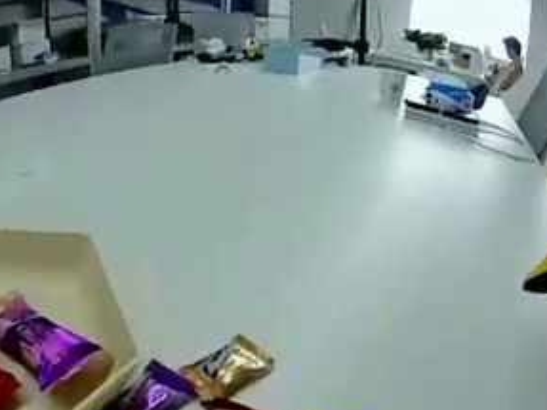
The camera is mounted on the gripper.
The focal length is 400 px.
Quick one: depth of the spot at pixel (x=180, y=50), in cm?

About 280.3 centimeters.

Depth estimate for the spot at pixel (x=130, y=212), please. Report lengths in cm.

About 33.8 centimeters.

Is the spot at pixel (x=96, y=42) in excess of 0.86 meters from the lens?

Yes.

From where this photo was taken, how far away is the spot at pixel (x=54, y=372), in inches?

About 5.9 inches.

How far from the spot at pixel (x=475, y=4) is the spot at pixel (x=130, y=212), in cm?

About 562.1 centimeters.

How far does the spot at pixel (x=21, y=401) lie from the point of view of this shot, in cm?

About 14.4 centimeters.

